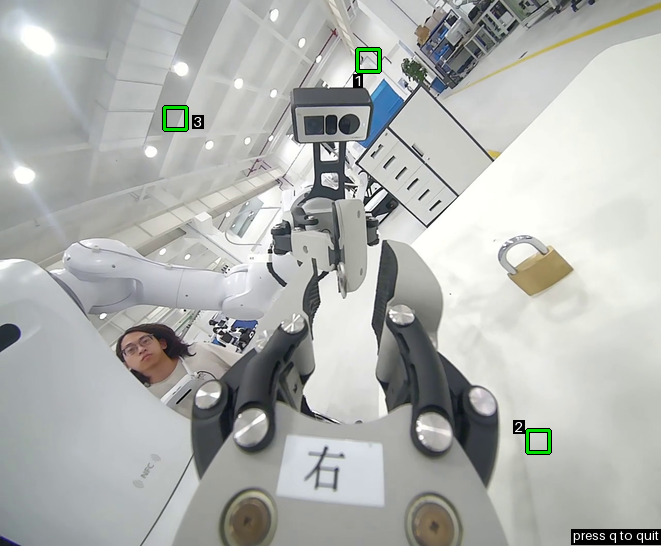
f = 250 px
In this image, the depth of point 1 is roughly 565 centimetres.
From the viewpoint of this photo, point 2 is 16 centimetres away.
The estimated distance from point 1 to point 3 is 462 centimetres.
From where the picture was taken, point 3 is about 366 centimetres away.
